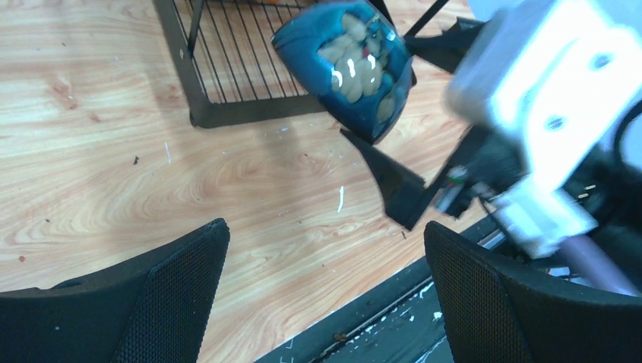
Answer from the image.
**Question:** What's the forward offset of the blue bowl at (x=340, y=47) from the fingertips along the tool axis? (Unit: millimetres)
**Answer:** That'd be 124 millimetres.

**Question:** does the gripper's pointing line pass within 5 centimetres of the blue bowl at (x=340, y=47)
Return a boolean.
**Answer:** true

